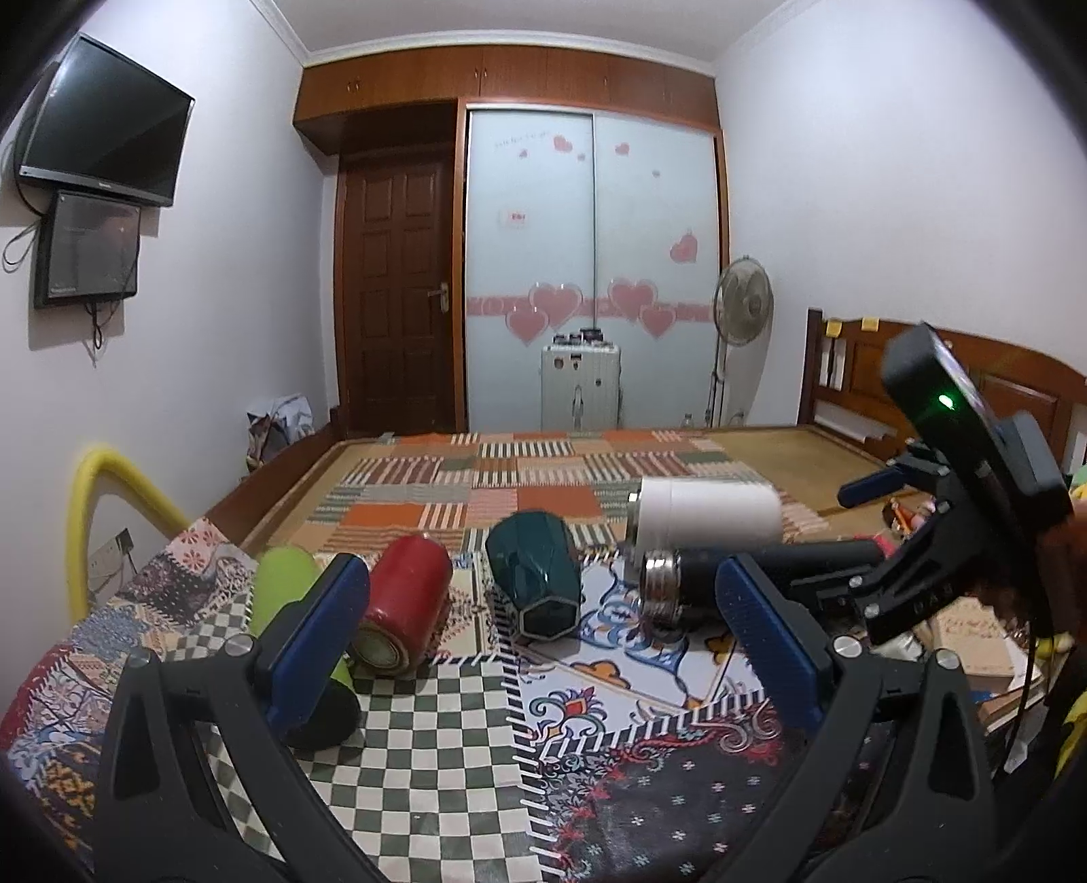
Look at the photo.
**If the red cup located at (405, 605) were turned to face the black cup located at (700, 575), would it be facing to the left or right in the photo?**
right

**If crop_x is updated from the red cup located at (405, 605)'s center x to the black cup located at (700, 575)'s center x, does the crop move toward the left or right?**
right

